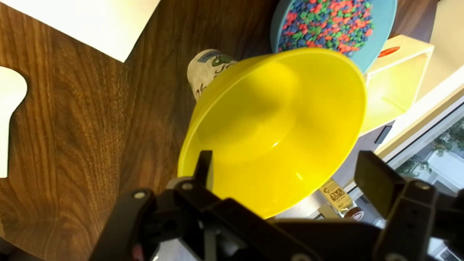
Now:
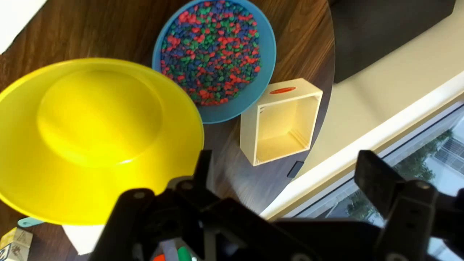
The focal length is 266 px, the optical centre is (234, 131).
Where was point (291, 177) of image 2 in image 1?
[379, 143]
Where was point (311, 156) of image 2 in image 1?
hidden
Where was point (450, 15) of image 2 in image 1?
out of view
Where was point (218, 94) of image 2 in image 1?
hidden
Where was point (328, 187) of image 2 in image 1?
[397, 148]
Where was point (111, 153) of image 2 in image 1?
[249, 147]
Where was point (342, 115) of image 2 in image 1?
hidden
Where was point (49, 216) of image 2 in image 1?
hidden
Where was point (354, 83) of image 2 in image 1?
hidden
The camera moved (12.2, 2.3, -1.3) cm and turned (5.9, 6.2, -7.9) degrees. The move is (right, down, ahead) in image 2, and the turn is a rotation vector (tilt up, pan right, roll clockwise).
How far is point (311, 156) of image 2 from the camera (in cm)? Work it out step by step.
In image 1: hidden, so can't triangulate
Estimated depth ≈ 115.3 cm
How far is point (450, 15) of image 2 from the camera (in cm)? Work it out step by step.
In image 1: out of view, so can't triangulate
Estimated depth ≈ 129.2 cm
